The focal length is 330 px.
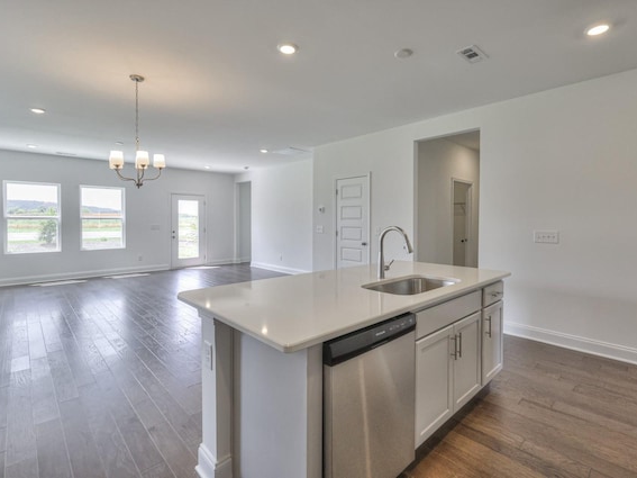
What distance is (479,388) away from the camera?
2224mm

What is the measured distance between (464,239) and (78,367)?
5.91 meters

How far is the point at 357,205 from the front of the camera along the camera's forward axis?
5.44 m

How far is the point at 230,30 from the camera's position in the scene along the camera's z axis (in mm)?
2398

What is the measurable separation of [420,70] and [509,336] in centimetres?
296

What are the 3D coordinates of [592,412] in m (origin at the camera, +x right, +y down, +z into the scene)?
(1.87, 1.18, 2.16)

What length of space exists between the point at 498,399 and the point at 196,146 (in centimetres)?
604

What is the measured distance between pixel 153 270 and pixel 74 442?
22.9ft

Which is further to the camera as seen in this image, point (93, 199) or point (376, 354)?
point (93, 199)

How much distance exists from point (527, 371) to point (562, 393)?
361 millimetres

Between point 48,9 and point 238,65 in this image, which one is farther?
point 238,65

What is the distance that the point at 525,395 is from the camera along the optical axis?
2397mm

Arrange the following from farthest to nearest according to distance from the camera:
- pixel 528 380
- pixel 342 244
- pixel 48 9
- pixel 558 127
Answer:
1. pixel 342 244
2. pixel 558 127
3. pixel 528 380
4. pixel 48 9

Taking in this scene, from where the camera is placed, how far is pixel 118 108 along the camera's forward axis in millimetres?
4080

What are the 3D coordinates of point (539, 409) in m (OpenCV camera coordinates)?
(1.53, 1.18, 2.21)

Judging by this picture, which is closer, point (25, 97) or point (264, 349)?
point (264, 349)

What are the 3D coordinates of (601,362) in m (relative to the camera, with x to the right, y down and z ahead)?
(2.61, 1.14, 2.93)

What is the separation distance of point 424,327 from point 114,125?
5.11 meters

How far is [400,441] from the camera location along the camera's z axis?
1.58 m

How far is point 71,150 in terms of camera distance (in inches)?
258

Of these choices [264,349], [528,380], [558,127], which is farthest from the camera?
[558,127]

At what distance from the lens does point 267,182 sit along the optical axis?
8743 millimetres

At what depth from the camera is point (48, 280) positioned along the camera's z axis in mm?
7108
